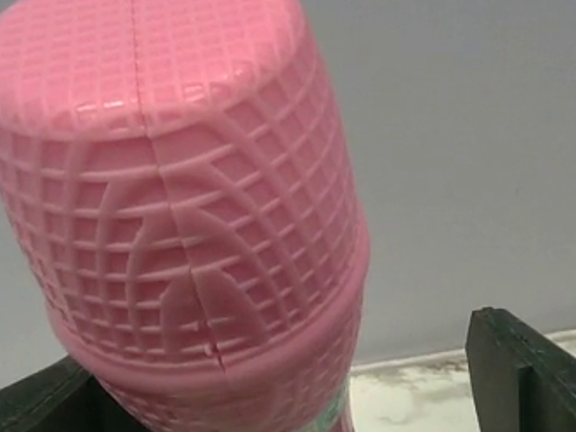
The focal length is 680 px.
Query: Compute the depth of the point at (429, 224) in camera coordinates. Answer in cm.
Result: About 45.4 cm.
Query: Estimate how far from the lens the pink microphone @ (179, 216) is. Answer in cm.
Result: About 6.8 cm.
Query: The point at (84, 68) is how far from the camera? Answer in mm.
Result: About 68 mm.
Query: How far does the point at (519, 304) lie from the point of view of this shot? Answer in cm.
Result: About 52.9 cm.
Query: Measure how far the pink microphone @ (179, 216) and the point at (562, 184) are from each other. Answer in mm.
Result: About 418 mm.
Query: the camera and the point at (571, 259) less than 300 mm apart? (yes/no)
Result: No.
